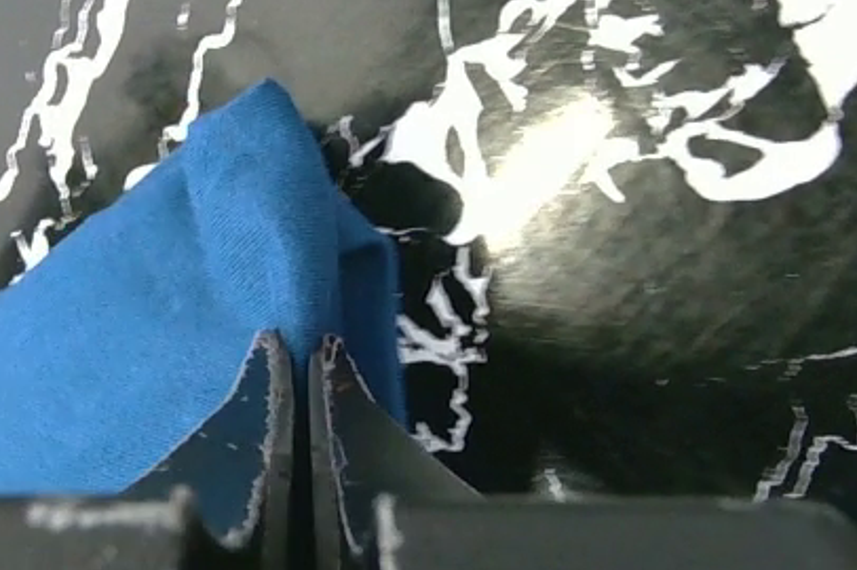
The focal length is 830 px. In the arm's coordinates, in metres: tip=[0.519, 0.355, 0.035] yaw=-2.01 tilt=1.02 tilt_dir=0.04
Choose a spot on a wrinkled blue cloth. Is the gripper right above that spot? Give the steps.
Wrinkled blue cloth: pixel (72, 378)
Where the gripper would land: (369, 335)
Gap right in the image: about -0.079 m
Gap up in the image: about -0.015 m
Image right, in the arm's axes = (cos(yaw), sin(yaw)) = (cos(-2.01), sin(-2.01)) = (-0.425, -0.905)
Image up, in the arm's axes = (-sin(yaw), cos(yaw)) = (0.905, -0.425)
Move = gap right * image right + gap up * image up = -0.079 * (-0.425, -0.905) + (-0.015) * (0.905, -0.425) = (0.020, 0.078) m
Target = tip + move = (0.519, 0.355) + (0.020, 0.078) = (0.539, 0.433) m
Length of the move = sqrt(0.020^2 + 0.078^2) = 0.081 m
Lined up (within 0.02 m)? 0.081 >= 0.02, so no
